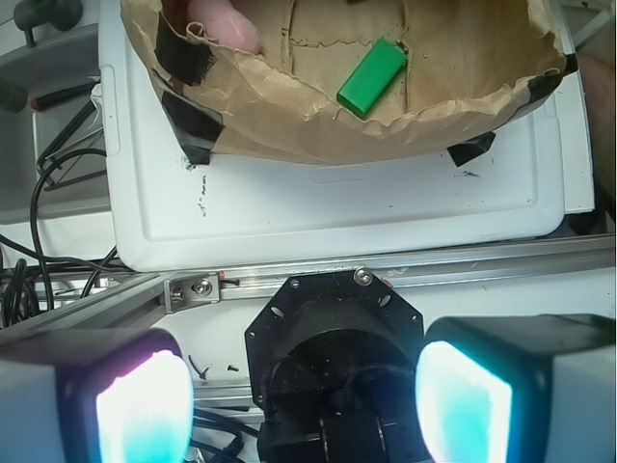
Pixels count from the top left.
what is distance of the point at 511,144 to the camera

I'd estimate 10.5 inches.

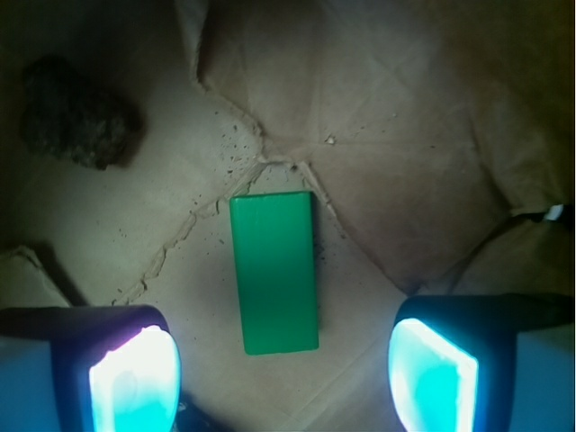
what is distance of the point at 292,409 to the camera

I'd estimate 4.8 inches.

